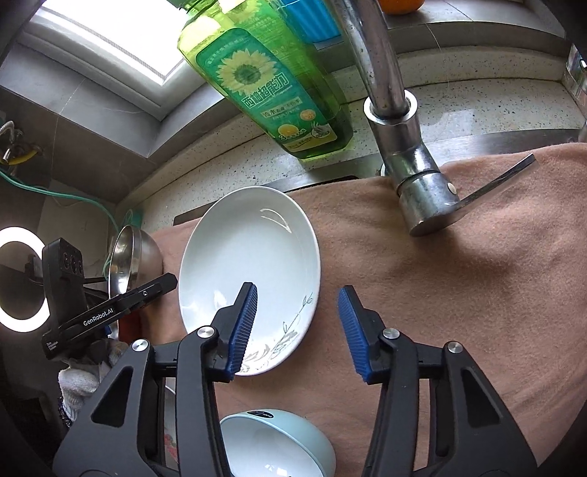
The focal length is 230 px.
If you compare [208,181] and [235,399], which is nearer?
[235,399]

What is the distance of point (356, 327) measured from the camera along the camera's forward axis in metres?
0.084

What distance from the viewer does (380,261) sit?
0.527ft

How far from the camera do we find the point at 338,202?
0.194 metres

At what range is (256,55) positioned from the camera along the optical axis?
4.96 inches

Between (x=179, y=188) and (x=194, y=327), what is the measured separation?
1.041 ft

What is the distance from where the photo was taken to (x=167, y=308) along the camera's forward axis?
0.289 m

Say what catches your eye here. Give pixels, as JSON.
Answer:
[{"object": "pale bowl", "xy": [279, 444]}]

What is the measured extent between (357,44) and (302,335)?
0.174 metres

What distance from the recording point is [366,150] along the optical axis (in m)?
0.232

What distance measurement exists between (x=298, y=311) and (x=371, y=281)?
0.065 m

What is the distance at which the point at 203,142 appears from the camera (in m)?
0.335

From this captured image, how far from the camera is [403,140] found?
12.6 cm

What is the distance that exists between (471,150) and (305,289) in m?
0.211

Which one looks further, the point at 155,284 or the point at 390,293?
the point at 155,284

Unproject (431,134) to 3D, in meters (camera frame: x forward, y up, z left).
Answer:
(0.194, 0.105, -0.146)

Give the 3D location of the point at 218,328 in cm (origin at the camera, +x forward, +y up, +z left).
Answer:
(8.0, -3.8, 3.0)

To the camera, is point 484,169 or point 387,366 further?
point 484,169
